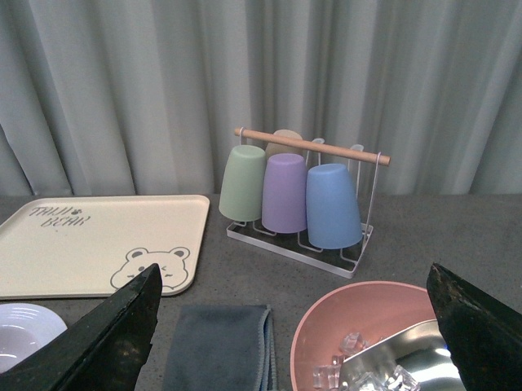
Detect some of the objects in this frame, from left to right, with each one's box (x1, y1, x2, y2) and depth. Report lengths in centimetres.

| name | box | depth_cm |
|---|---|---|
| cream bear tray | [0, 196, 210, 299] | 56.4 |
| white plate | [0, 303, 67, 373] | 40.6 |
| gray curtain | [0, 0, 522, 196] | 60.4 |
| dark gray cloth | [163, 305, 276, 391] | 37.7 |
| green cup | [219, 145, 266, 222] | 50.0 |
| cup drying rack | [226, 128, 391, 279] | 50.3 |
| purple cup | [262, 153, 307, 234] | 46.9 |
| beige cup | [265, 130, 303, 160] | 52.3 |
| pink bowl | [290, 281, 436, 391] | 34.7 |
| blue cup | [306, 164, 362, 249] | 43.7 |
| clear ice cube | [332, 354, 349, 365] | 32.9 |
| clear ice cube | [339, 332, 368, 356] | 33.8 |

